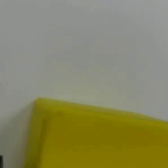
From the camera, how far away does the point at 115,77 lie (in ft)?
0.600

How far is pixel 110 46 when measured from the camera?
0.182 metres

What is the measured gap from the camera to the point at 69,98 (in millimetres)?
179

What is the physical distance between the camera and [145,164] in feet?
0.476

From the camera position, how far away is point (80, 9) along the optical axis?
0.180 meters

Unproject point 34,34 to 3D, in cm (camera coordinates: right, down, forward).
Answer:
(-2.2, -2.2, 17.5)

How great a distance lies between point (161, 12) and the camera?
18.7 centimetres

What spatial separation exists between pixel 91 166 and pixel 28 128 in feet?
0.139

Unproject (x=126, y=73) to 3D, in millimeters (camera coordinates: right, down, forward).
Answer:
(19, -4, 184)

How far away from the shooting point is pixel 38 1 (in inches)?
6.91

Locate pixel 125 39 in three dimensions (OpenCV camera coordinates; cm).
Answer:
(1.8, -2.0, 18.4)

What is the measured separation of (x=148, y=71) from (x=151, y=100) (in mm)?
13

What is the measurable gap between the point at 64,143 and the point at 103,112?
27mm

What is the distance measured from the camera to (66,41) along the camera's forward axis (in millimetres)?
178

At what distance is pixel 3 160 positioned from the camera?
0.172 meters
